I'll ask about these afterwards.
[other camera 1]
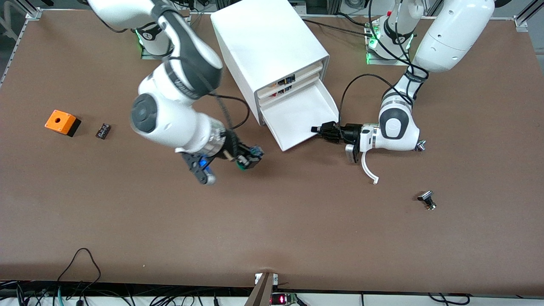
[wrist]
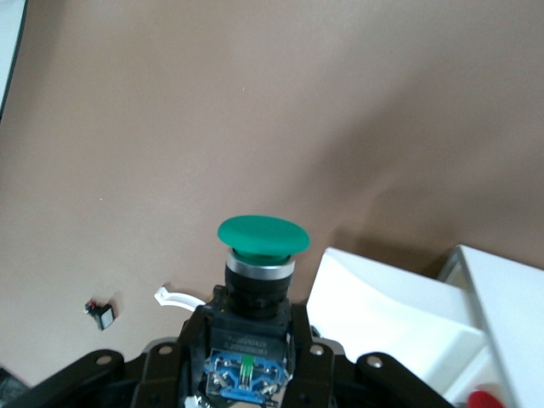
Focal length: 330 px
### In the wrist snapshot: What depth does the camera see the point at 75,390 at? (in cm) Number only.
9.6

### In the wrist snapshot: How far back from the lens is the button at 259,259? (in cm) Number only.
13.6

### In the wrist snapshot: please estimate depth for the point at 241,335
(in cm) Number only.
13.6

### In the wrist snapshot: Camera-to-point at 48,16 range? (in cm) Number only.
41.7

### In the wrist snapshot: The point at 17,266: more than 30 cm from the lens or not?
Yes

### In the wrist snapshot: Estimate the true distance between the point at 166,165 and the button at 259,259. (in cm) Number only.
38.6

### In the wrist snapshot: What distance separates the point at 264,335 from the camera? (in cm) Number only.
13.5

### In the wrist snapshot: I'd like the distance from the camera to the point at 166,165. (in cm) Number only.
48.1

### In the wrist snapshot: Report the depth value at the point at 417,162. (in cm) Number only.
38.5

